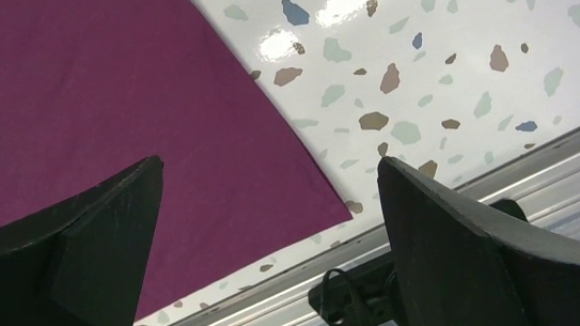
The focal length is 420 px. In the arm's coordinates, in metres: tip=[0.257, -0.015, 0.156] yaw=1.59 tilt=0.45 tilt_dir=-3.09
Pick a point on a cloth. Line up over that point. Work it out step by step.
Cloth: pixel (74, 66)
Going straight down, the gripper lands at: (274, 52)
Error right in the image ≈ -0.137 m
Error up in the image ≈ -0.009 m
Image right, in the arm's axes = (cos(yaw), sin(yaw)) = (cos(1.59), sin(1.59)) = (-0.019, 1.000)
Image up, in the arm's axes = (-sin(yaw), cos(yaw)) = (-1.000, -0.019)
Move = error right * image right + error up * image up = -0.137 * (-0.019, 1.000) + (-0.009) * (-1.000, -0.019) = (0.012, -0.137) m
Target = tip + move = (0.257, -0.015) + (0.012, -0.137) = (0.269, -0.152) m
Length of the move = sqrt(0.012^2 + (-0.137)^2) = 0.138 m
Already lined up (within 0.02 m)? 0.138 >= 0.02, so no
